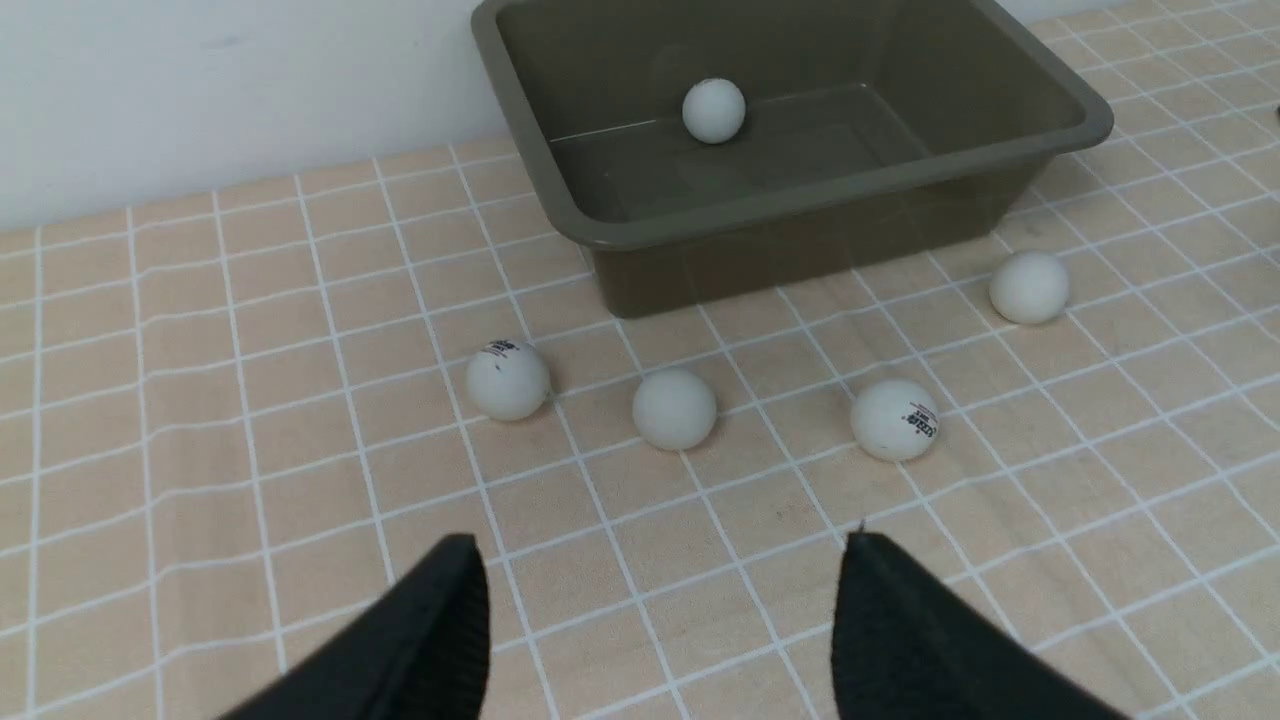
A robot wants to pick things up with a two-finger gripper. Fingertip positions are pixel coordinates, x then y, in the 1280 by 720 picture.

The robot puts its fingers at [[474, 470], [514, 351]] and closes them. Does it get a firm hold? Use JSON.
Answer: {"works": false, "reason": "blocked"}

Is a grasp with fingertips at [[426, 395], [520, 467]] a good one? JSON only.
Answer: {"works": false, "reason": "slips"}

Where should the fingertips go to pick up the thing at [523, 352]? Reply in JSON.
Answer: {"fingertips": [[451, 397], [563, 416]]}

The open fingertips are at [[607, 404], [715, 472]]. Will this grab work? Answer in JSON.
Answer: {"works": false, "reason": "blocked"}

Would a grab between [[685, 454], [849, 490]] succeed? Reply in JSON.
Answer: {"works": false, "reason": "finger_hits_object"}

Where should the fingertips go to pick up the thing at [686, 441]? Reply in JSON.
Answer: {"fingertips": [[611, 420], [733, 433]]}

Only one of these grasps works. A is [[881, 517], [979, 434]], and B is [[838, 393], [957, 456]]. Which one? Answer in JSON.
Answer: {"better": "B", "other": "slips"}

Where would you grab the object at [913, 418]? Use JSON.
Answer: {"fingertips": [[827, 414], [948, 463]]}

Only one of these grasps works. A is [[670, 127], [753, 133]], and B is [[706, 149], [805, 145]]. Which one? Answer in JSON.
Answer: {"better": "A", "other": "slips"}

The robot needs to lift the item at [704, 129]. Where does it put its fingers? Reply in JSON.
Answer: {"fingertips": [[667, 128], [756, 126]]}

